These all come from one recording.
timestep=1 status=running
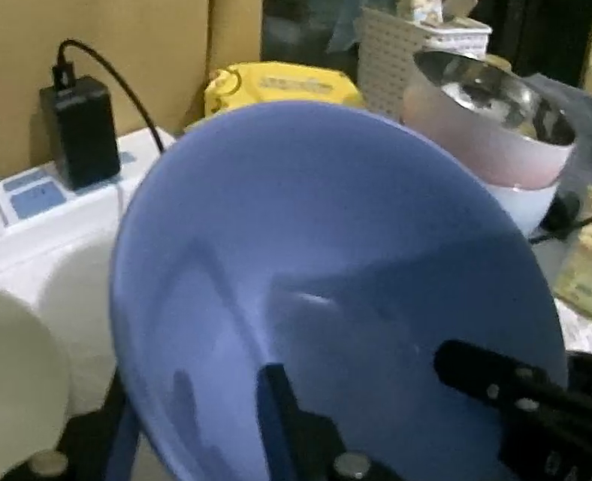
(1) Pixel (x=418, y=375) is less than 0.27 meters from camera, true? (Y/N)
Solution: Y
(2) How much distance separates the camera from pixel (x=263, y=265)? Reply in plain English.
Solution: Along the camera's viewing axis, pixel (x=263, y=265) is 0.201 meters out.
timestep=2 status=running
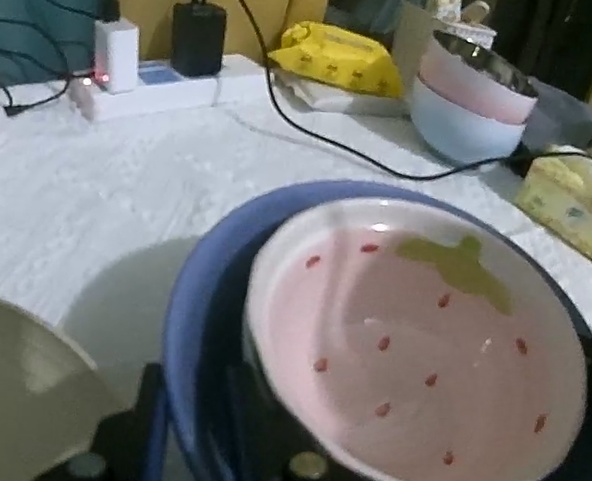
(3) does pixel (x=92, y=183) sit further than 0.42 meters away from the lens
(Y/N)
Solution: N
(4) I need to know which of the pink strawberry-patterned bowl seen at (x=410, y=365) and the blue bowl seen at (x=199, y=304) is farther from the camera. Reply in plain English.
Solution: From the camera's viewpoint, the farther of the pink strawberry-patterned bowl seen at (x=410, y=365) and the blue bowl seen at (x=199, y=304) is the pink strawberry-patterned bowl.
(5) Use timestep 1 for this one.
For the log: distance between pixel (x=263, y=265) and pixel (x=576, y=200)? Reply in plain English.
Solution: Measured point to point, pixel (x=263, y=265) and pixel (x=576, y=200) are 0.263 meters apart.
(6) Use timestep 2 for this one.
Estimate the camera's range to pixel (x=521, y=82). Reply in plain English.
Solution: The camera's distance to pixel (x=521, y=82) comes out to 0.397 meters.
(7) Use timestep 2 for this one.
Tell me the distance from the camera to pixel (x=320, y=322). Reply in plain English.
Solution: Pixel (x=320, y=322) has a depth from the camera of 0.178 meters.
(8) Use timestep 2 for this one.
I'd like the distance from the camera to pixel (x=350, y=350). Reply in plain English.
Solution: Measured from the camera, pixel (x=350, y=350) is 0.183 meters away.
